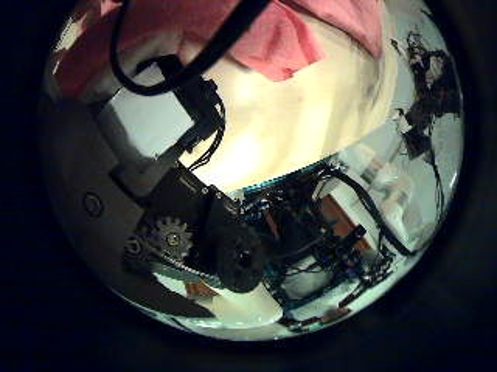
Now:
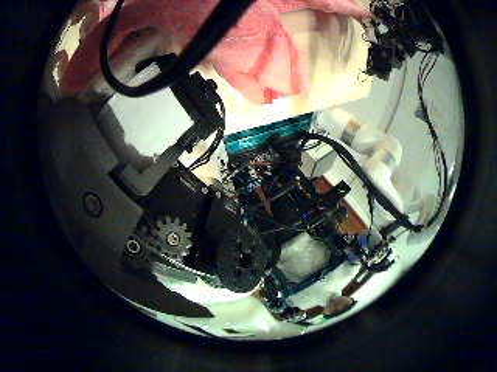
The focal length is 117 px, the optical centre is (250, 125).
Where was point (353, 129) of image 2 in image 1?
[375, 168]
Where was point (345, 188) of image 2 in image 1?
[362, 231]
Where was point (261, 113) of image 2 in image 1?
[291, 163]
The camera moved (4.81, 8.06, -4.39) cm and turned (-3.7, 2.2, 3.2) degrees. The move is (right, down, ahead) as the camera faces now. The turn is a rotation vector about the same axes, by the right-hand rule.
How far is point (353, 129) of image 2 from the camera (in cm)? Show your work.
Match in image 1: (375, 168)
Lens distortion: too large to triangulate
Depth ≈ 27.9 cm
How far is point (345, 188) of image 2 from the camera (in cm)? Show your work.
Match in image 1: (362, 231)
Lens distortion: too large to triangulate
Depth ≈ 17.2 cm
